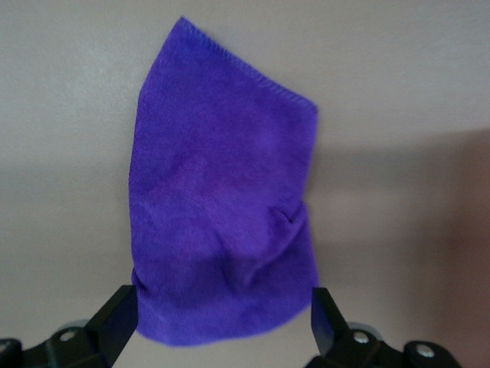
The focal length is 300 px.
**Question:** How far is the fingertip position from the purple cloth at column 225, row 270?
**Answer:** 4.7 cm

